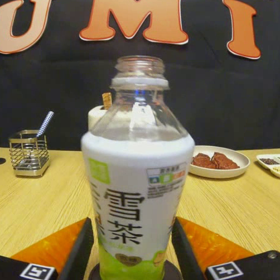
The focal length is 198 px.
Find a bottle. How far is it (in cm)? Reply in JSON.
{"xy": [137, 180], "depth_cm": 8.3}
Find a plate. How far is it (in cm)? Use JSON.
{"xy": [219, 174], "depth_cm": 36.0}
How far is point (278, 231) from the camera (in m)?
0.191
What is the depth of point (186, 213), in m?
0.259
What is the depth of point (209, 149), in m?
0.499
